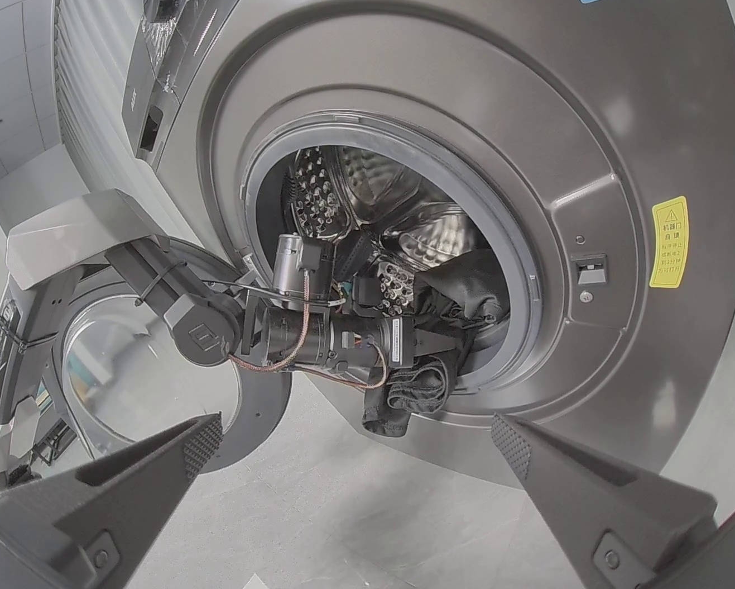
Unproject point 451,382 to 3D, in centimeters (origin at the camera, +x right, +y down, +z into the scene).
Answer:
(8.5, 9.0, 28.6)

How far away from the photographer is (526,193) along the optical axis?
0.149 m

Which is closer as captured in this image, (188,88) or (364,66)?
(364,66)

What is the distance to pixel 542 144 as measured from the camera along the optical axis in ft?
0.407

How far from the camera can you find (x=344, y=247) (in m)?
0.590

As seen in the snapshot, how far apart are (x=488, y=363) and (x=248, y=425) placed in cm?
40.5

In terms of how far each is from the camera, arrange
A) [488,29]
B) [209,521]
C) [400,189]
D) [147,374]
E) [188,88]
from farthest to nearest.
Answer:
1. [209,521]
2. [400,189]
3. [147,374]
4. [188,88]
5. [488,29]

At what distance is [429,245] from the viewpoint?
592 mm

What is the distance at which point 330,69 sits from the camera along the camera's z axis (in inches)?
5.91

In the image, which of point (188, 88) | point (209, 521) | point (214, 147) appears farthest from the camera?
point (209, 521)

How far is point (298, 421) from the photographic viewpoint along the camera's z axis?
84.2cm

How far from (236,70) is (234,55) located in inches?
0.59

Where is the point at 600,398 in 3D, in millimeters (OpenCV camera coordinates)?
(201, 93, 206)

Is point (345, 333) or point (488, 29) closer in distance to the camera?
point (488, 29)

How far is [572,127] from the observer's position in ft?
0.357

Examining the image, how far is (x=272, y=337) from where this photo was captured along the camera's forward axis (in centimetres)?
23.9

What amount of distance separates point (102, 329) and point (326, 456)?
0.590 metres

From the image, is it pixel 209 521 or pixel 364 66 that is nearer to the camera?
pixel 364 66

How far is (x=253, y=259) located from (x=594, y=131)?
38.5cm

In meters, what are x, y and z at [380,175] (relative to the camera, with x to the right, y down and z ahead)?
(0.027, -0.226, 0.524)

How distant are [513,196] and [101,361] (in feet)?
1.811

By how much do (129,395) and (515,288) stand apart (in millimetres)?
551

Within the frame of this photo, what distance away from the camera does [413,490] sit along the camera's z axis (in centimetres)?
53.2
